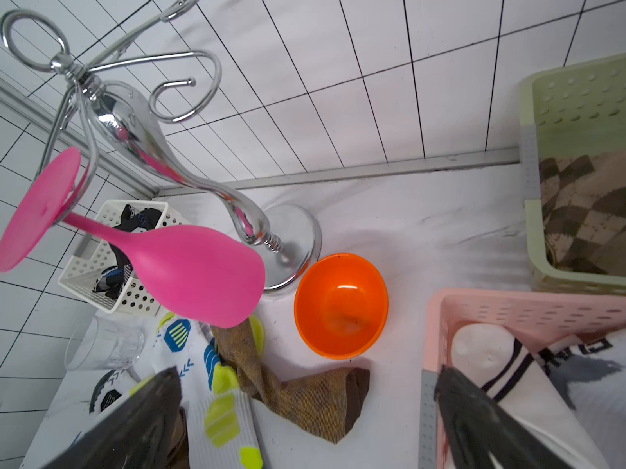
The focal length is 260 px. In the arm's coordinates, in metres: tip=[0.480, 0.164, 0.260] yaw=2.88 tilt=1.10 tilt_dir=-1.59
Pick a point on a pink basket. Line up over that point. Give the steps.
Pink basket: at (540, 318)
Going straight down, the gripper lands at: (405, 408)
Offset right in the image ≈ 0.131 m
Offset up in the image ≈ 0.060 m
Image right, in the arm's axes = (cos(yaw), sin(yaw)) = (cos(2.88), sin(2.88)) = (-0.966, 0.259)
Image up, in the arm's axes = (-sin(yaw), cos(yaw)) = (-0.259, -0.966)
Move = offset right * image right + offset up * image up = 0.131 * (-0.966, 0.259) + 0.060 * (-0.259, -0.966) = (-0.142, -0.024) m
Goal = tip + move = (0.480, 0.164) + (-0.142, -0.024) = (0.338, 0.140) m
Distance to move = sqrt((-0.142)^2 + (-0.024)^2) = 0.144 m
Lined up to begin with (within 0.02 m)? 0.144 >= 0.02, so no
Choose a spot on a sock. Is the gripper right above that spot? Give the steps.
Sock: at (491, 357)
Going straight down, the gripper lands at: (405, 408)
Offset right in the image ≈ 0.088 m
Offset up in the image ≈ 0.038 m
Image right, in the arm's axes = (cos(yaw), sin(yaw)) = (cos(2.88), sin(2.88)) = (-0.966, 0.259)
Image up, in the arm's axes = (-sin(yaw), cos(yaw)) = (-0.259, -0.966)
Move = offset right * image right + offset up * image up = 0.088 * (-0.966, 0.259) + 0.038 * (-0.259, -0.966) = (-0.095, -0.014) m
Goal = tip + move = (0.480, 0.164) + (-0.095, -0.014) = (0.385, 0.150) m
Distance to move = sqrt((-0.095)^2 + (-0.014)^2) = 0.096 m
Lined up (within 0.02 m)? 0.096 >= 0.02, so no
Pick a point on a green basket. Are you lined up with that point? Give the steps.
Green basket: at (592, 108)
Going straight down, the gripper lands at: (405, 408)
Offset right in the image ≈ 0.250 m
Offset up in the image ≈ 0.251 m
Image right, in the arm's axes = (cos(yaw), sin(yaw)) = (cos(2.88), sin(2.88)) = (-0.966, 0.259)
Image up, in the arm's axes = (-sin(yaw), cos(yaw)) = (-0.259, -0.966)
Move = offset right * image right + offset up * image up = 0.250 * (-0.966, 0.259) + 0.251 * (-0.259, -0.966) = (-0.307, -0.178) m
Goal = tip + move = (0.480, 0.164) + (-0.307, -0.178) = (0.173, -0.014) m
Distance to move = sqrt((-0.307)^2 + (-0.178)^2) = 0.355 m
Lined up (within 0.02 m)? 0.355 >= 0.02, so no
